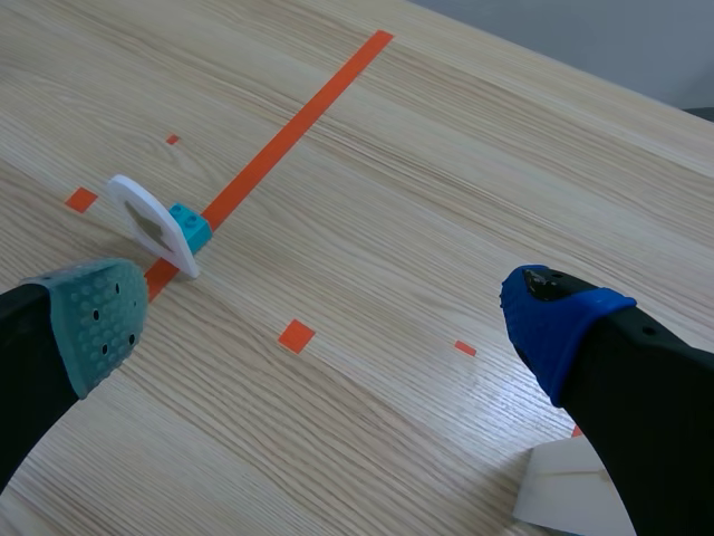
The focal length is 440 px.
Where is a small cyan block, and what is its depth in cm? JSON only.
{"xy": [196, 231], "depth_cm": 32.0}
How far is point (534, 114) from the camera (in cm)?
41.8
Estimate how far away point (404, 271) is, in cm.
33.6
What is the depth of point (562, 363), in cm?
9.2
